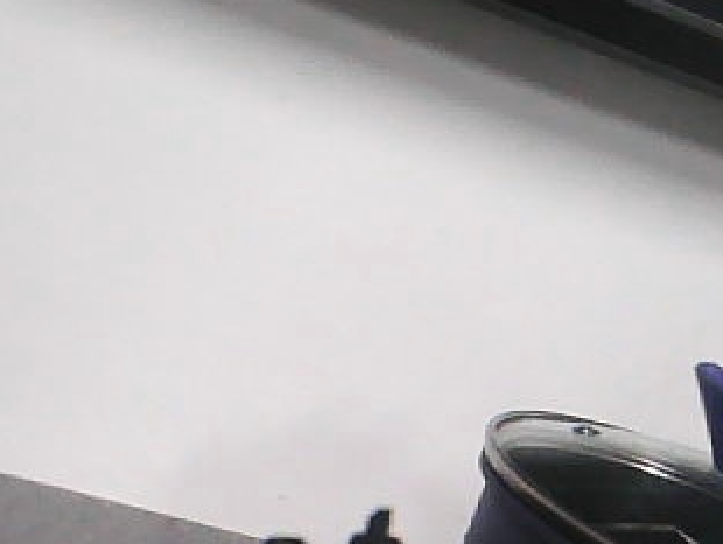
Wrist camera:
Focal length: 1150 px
Operator: Give me the range from the camera to the spot at pixel column 166, row 346. [m] A rough figure will do. Number only.
Robot: 0.59
Operator: Where along the depth axis is the spot at pixel column 612, row 145, counting from the camera, in m? A rough figure will do. Number only.
Robot: 0.61
Operator: Give me the depth of the spot at pixel column 446, row 346. [m] A rough figure will do. Number only.
Robot: 0.61
Operator: What depth would a depth sensor at the camera report for the spot at pixel column 292, row 279, in m? A rough figure will do. Number only.
Robot: 0.59
